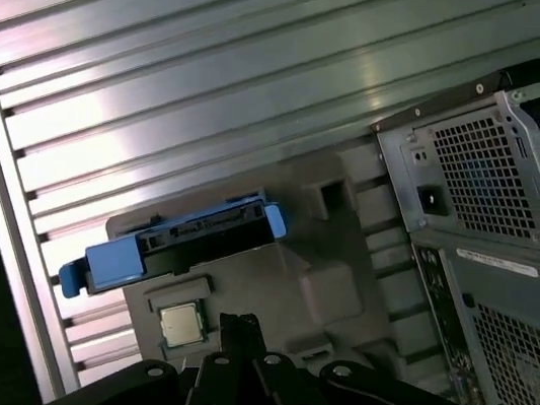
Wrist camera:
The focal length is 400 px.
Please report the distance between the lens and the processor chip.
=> around 33.8 centimetres
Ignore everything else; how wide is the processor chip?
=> around 3.3 centimetres
